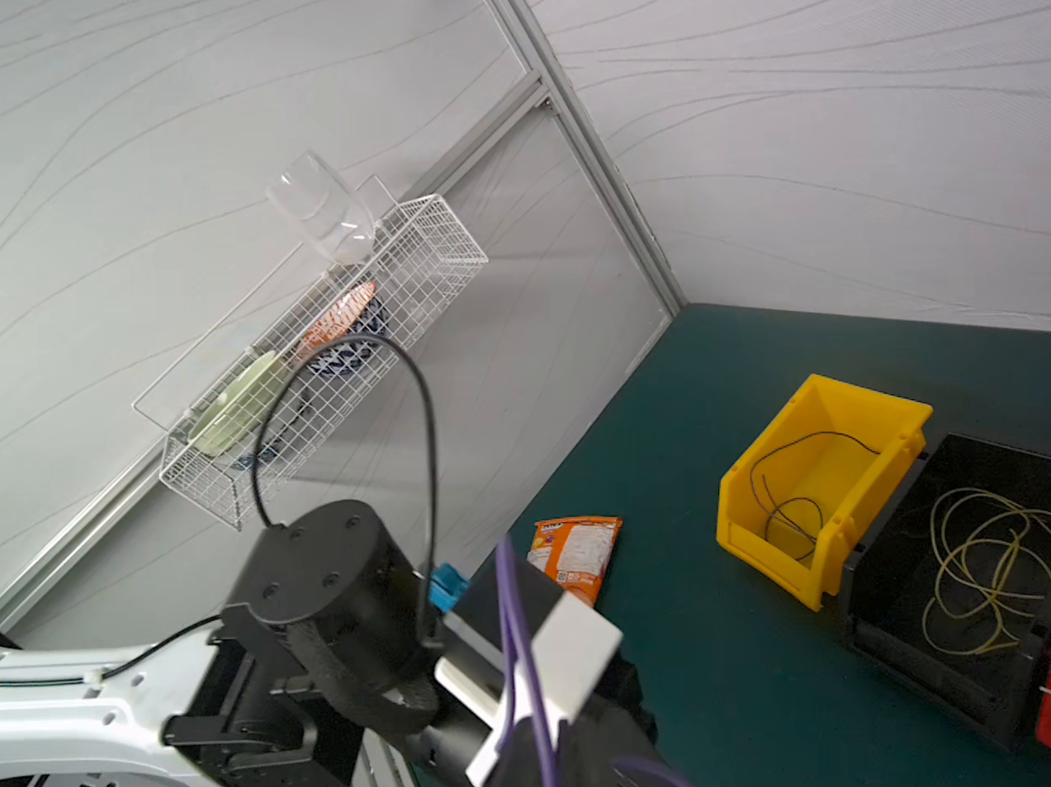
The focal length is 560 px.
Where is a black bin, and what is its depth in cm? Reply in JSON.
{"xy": [892, 586], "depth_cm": 45.2}
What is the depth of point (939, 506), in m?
0.47
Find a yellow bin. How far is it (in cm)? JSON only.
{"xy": [803, 494], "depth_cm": 56.2}
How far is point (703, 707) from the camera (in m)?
0.50
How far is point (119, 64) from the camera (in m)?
0.54
